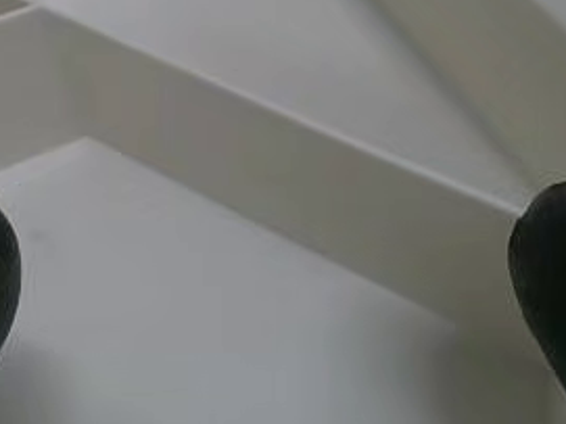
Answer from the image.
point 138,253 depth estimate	13 cm.
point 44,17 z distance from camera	14 cm.
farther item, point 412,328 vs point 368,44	Point 368,44.
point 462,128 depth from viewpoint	14 cm.
